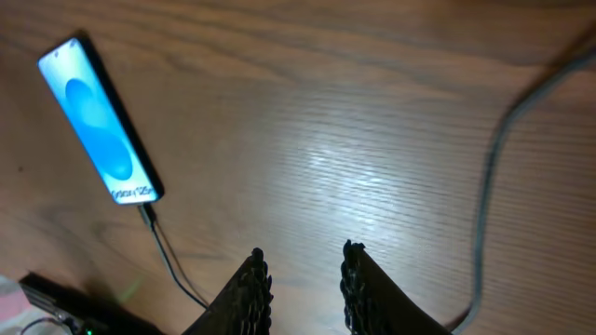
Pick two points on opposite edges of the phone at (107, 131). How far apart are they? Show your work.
Actual span ≈ 15.5 cm
Edge pixels: (58, 43), (147, 201)
Apparent span = √((147 − 58)² + (201 − 43)²) = 181 px
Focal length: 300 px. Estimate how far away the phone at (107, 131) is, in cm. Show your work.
Distance from the camera = focal length × actual span ÷ apparent span = 300 × 15.5 ÷ 181 = 25.7 cm
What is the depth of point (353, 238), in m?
0.234
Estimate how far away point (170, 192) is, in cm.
29.3
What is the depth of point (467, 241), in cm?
20.0
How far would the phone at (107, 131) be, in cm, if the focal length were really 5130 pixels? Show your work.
Distance from the camera = focal length × actual span ÷ apparent span = 5130 × 15.5 ÷ 181 = 439.3 cm
